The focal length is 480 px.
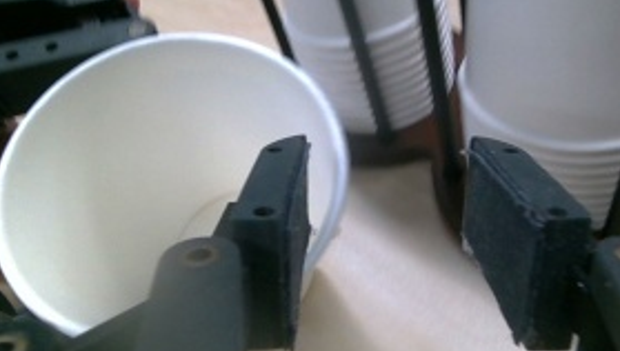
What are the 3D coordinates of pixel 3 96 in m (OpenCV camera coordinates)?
(-0.083, -0.022, 0.136)

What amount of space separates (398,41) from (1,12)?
0.134 meters

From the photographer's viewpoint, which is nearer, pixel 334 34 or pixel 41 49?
pixel 41 49

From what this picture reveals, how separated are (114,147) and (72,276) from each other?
0.036 m

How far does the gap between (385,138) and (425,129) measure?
0.019 meters

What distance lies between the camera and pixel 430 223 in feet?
0.658

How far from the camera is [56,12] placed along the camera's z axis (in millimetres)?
143

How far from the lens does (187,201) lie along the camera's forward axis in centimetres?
16.7

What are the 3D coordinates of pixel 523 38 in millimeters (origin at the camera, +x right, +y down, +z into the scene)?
(58, -37, 126)

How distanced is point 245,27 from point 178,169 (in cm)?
22.4

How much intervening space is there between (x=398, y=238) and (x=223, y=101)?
9.8 cm

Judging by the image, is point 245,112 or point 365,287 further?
point 365,287

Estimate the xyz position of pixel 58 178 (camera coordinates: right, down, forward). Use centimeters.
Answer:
(-6.3, 0.1, 12.6)

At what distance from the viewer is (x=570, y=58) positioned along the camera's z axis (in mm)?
120

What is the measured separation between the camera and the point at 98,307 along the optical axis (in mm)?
122

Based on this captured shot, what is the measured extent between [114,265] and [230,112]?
0.054m

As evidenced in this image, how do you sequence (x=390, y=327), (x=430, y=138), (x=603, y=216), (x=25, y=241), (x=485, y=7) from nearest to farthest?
(x=25, y=241)
(x=485, y=7)
(x=603, y=216)
(x=390, y=327)
(x=430, y=138)

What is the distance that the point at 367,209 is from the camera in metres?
0.215

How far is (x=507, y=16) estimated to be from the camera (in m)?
0.126

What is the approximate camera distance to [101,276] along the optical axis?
132mm

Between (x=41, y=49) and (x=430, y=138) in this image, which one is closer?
(x=41, y=49)

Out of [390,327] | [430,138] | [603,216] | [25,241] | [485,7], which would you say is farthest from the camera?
[430,138]

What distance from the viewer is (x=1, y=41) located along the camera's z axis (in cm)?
14.4
